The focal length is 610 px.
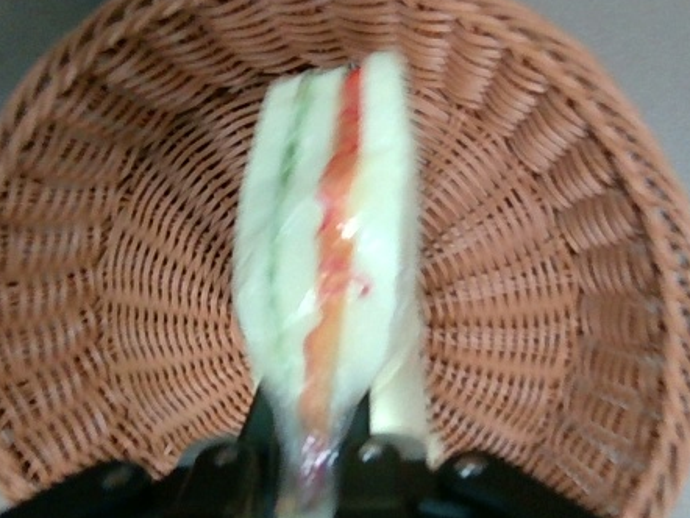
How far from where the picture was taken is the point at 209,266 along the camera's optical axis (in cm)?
27.9

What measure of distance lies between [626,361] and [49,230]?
0.243 meters

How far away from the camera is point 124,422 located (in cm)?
30.3

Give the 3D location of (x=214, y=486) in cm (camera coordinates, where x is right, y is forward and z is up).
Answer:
(-2.3, 11.5, -4.1)

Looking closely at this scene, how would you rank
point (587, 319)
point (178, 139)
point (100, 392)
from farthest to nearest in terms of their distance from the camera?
point (100, 392)
point (178, 139)
point (587, 319)

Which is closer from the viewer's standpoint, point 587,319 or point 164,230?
point 587,319

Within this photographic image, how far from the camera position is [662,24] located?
0.235 meters

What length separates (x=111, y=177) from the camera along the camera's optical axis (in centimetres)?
27.5

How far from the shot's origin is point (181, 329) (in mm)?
287

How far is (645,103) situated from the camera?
0.242 meters

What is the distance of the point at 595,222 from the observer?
222mm

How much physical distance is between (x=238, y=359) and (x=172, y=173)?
89 millimetres

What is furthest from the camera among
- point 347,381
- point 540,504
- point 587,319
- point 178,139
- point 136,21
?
point 178,139

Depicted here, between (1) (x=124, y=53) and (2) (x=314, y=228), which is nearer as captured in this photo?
(2) (x=314, y=228)

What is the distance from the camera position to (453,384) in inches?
10.34

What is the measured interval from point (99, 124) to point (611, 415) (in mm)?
237

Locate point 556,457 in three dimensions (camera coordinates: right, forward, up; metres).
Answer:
(0.090, 0.256, -0.085)

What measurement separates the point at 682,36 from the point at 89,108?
244mm

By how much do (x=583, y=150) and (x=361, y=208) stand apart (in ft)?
0.357

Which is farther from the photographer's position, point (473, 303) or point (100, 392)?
point (100, 392)

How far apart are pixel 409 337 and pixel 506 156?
0.128 metres

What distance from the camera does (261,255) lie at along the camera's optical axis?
0.146 metres

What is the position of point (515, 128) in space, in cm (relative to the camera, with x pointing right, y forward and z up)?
(6.7, 23.1, 5.1)
